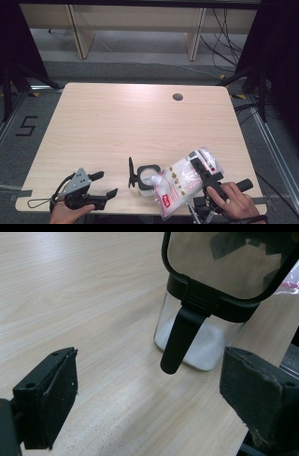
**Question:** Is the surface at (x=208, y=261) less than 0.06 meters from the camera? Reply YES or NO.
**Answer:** NO.

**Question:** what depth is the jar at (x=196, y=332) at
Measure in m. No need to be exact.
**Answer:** 0.15 meters.

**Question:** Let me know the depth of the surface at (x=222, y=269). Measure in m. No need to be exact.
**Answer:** 0.13 meters, roughly.

